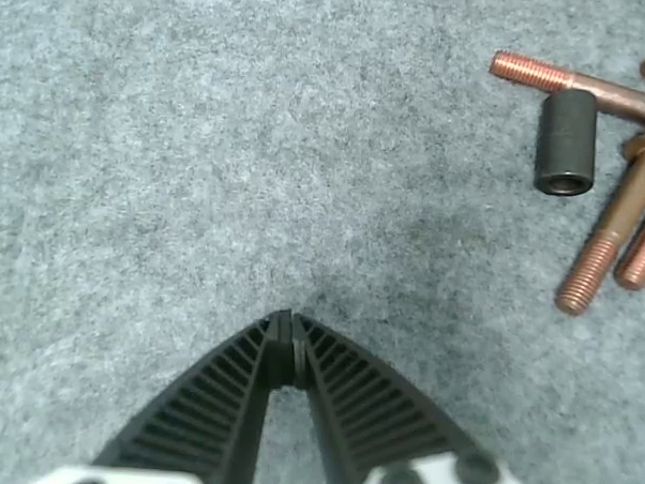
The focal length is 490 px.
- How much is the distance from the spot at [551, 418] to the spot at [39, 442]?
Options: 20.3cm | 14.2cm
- 14.2cm
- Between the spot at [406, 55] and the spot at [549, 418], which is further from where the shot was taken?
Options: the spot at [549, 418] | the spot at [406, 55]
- the spot at [406, 55]
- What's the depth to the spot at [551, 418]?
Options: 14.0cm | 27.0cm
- 14.0cm
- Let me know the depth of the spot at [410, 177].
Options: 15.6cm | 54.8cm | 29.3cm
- 15.6cm
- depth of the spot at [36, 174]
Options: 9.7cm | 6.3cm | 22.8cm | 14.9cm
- 14.9cm
